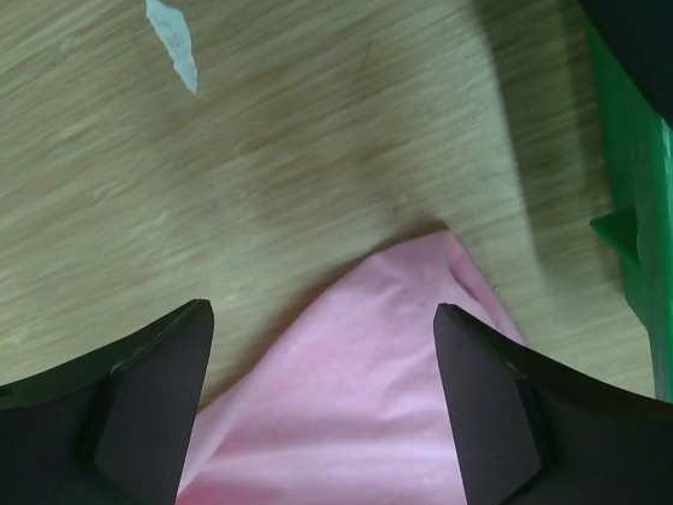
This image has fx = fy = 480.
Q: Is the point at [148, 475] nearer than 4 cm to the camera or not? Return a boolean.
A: False
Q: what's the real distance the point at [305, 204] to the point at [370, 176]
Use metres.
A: Around 0.026 m, point to point.
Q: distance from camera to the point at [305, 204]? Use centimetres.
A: It's about 17.2 cm away.
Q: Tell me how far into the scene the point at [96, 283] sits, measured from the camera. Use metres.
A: 0.192 m.
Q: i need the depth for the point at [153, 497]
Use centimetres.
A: It's roughly 10.1 cm from the lens.
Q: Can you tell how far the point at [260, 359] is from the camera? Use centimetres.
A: It's 20.7 cm away.
